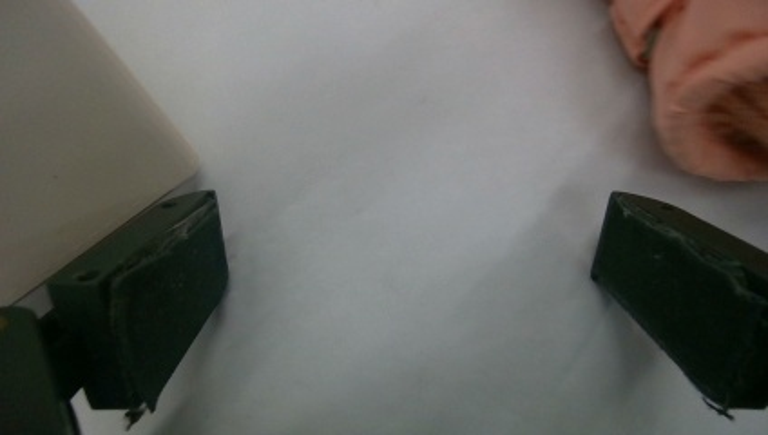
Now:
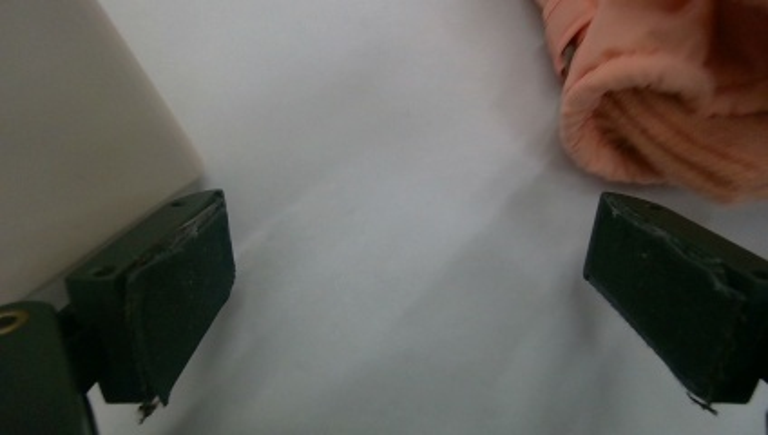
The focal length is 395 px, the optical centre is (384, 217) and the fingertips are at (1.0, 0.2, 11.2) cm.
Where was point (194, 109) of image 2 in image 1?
[192, 101]
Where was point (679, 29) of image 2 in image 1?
out of view
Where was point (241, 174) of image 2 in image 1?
[242, 170]
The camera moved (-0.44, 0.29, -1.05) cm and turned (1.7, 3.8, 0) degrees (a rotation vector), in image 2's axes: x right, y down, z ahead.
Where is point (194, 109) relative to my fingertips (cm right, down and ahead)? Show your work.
Same point in image 1: (192, 101)
Lens distortion: small
Corrected for the turn = (192, 101) rotated by (-1.7, -3.8, 0) degrees = (160, 110)
Shift in x = 160 - 194 = -34 px
Pixels from centre = 160 - 384 = -224 px
Depth = (focal length · move right - pixels from centre · move ahead) / shift = (395 · (-0.44) - (-224) · (-1.05)) / (-34) = (-173.8 - 235.2) / (-34) = -409 / (-34) = 12.0 cm
Right of the camera = (x - centre x) · depth / focal length = (194 - 384) · 12.0 / 395 = -5.8 cm
Down from the camera = (y - centre y) · depth / focal length = (109 - 217) · 12.0 / 395 = -3.3 cm
From the fingertips = (right, down, depth) - fingertips = (-5.8, -3.3, 12.0) - (1.0, 0.2, 11.2) = (-6.8, -3.5, 0.8) cm
Would closing now pinch that exact spot? no
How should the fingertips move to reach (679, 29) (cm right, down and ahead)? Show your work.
Same point in image 1: out of view, so can't triangulate
Depth by eye ≈ 9.8 cm
Right of the camera = (x - centre x) · depth / focal length = (679 - 384) · 9.8 / 395 = 7.3 cm
Down from the camera = (y - centre y) · depth / focal length = (29 - 217) · 9.8 / 395 = -4.7 cm
From the fingertips = (right, down, depth) - fingertips = (7.3, -4.7, 9.8) - (1.0, 0.2, 11.2) = (6.3, -4.9, -1.4) cm
Would closing now pinch that exact spot? no
